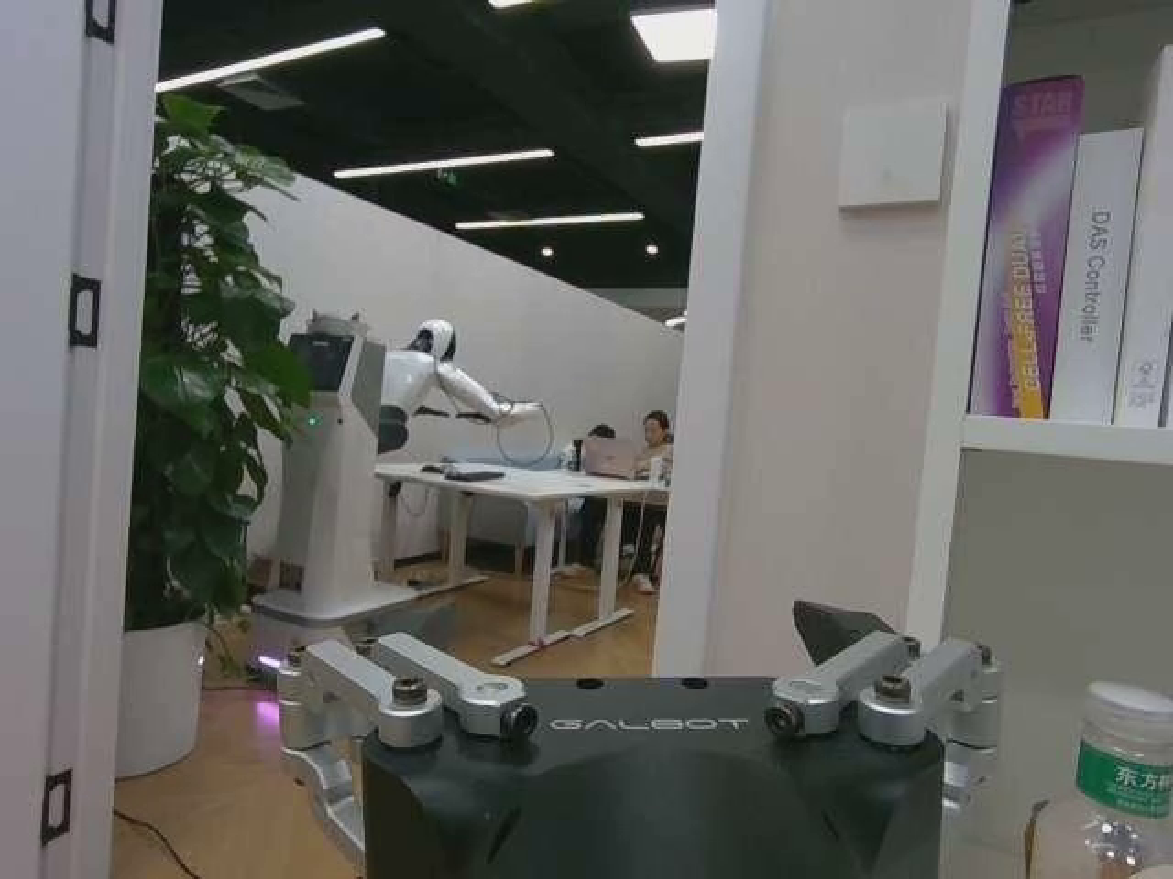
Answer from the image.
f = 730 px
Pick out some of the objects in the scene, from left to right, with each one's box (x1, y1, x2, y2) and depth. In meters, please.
1. green potted plant: [117, 95, 310, 776], 1.731 m
2. white table: [376, 463, 665, 667], 3.131 m
3. pink laptop: [583, 436, 638, 480], 4.255 m
4. white light switch: [839, 99, 948, 209], 0.628 m
5. purple box: [970, 77, 1083, 418], 0.425 m
6. clear plastic bottle: [1030, 683, 1173, 879], 0.372 m
7. white box: [1050, 128, 1144, 423], 0.408 m

